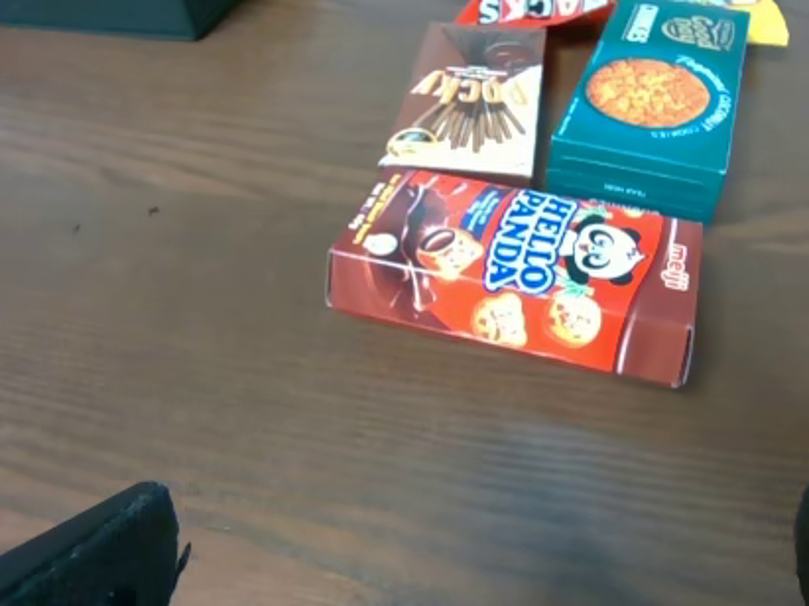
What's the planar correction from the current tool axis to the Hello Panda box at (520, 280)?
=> 16 millimeters to the right and 24 millimeters down
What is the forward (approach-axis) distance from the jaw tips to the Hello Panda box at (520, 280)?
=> 152 millimeters
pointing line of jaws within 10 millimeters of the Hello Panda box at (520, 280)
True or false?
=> False
